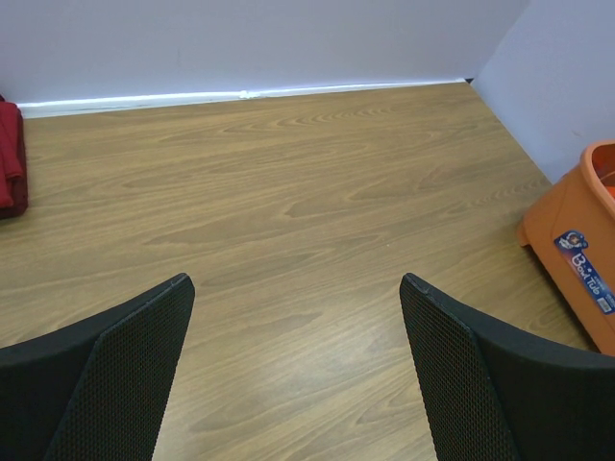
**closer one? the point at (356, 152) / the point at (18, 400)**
point at (18, 400)

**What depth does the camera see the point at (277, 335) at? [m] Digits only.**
0.445

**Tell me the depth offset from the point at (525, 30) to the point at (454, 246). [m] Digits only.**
-0.170

